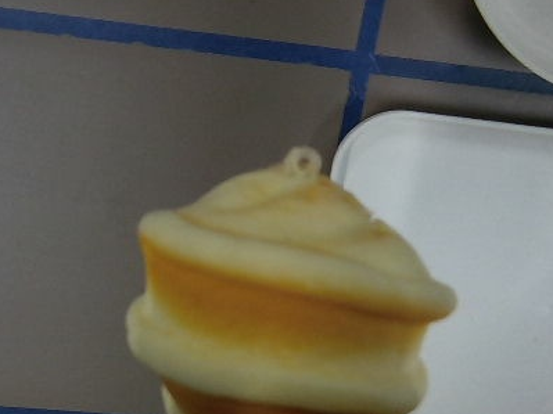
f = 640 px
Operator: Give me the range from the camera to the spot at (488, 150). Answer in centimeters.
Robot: 36.4 centimeters
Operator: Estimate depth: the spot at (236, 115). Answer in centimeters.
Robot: 34.0 centimeters
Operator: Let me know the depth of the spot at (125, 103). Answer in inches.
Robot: 13.0 inches
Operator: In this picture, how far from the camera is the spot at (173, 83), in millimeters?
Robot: 329 millimeters
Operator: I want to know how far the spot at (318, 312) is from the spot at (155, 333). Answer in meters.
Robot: 0.027 meters
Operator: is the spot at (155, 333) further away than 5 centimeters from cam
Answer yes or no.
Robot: yes
